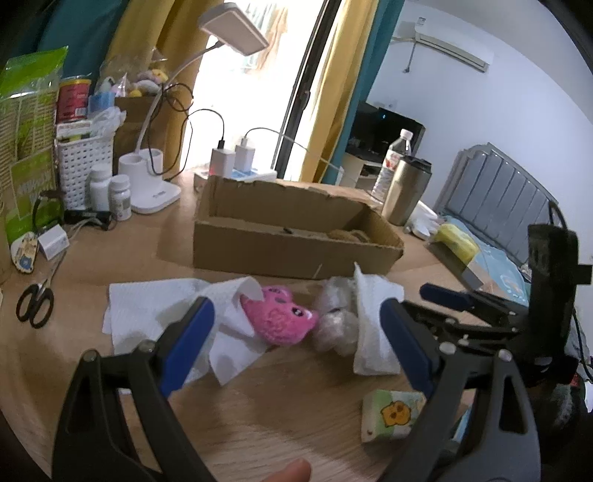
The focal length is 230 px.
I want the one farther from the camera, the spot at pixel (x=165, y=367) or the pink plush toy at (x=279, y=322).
The pink plush toy at (x=279, y=322)
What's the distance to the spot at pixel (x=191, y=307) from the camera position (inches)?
3.9 in
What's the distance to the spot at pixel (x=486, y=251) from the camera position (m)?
1.368 m
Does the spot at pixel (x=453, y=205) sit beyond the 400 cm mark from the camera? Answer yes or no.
No
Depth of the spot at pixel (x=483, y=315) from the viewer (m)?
0.158 m
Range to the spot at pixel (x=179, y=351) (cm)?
7.3 cm
